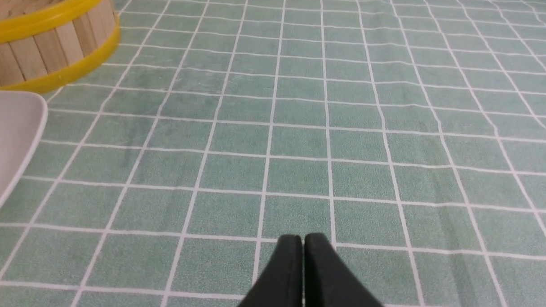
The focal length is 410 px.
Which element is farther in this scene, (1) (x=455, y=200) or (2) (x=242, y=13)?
(2) (x=242, y=13)

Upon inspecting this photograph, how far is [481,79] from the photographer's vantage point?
1.366ft

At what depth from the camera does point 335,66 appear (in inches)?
17.03

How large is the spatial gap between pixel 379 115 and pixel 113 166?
22.9 cm

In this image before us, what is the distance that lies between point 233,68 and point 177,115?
9.5 centimetres

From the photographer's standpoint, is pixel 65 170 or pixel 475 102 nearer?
pixel 65 170

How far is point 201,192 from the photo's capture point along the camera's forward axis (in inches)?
11.59

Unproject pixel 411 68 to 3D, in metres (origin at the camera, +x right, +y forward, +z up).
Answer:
(0.147, 0.432, 0.091)

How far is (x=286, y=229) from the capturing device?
27.1 cm

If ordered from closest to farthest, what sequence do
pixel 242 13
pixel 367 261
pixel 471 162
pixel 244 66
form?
pixel 367 261 < pixel 471 162 < pixel 244 66 < pixel 242 13

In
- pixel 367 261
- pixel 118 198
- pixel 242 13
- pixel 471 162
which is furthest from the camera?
pixel 242 13

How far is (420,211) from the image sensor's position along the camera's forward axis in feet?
0.93

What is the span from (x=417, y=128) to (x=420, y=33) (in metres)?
0.19

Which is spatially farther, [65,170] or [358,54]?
[358,54]

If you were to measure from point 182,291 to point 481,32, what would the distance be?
46.5cm

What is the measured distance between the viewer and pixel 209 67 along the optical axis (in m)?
0.43

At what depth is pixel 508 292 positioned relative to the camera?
0.24 metres

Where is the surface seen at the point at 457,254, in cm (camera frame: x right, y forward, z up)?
(11.8, 25.7, -6.4)

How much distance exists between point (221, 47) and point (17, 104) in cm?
21.1

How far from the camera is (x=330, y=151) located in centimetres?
33.0

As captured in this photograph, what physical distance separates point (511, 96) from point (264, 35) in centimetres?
27.2

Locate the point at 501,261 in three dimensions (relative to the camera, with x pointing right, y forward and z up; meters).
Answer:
(0.144, 0.253, -0.068)

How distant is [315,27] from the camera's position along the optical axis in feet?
1.65
